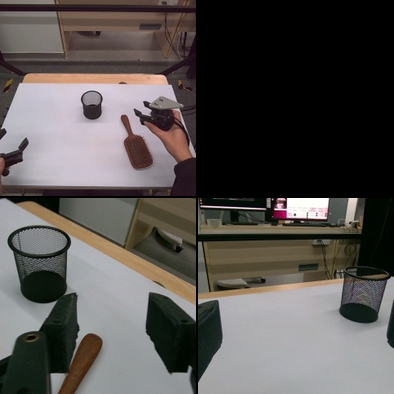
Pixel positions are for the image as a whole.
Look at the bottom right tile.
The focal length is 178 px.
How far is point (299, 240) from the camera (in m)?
1.566
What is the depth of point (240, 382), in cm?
22.6
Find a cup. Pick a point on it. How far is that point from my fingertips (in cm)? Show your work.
Where the fingertips would meet: pixel (299, 307), depth ≈ 11.4 cm
Cup: pixel (363, 294), depth ≈ 34.3 cm
Ahead = object depth - fingertip depth = 34.3 - 11.4 = 22.9 cm
Right of the fingertips ≈ 14.2 cm
Down from the fingertips ≈ -1.1 cm
Total distance = sqrt(ahead^2 + right^2 + down^2) = sqrt(22.9^2 + 14.2^2 + (-1.1)^2) = 27.0 cm
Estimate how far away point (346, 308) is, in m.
0.376
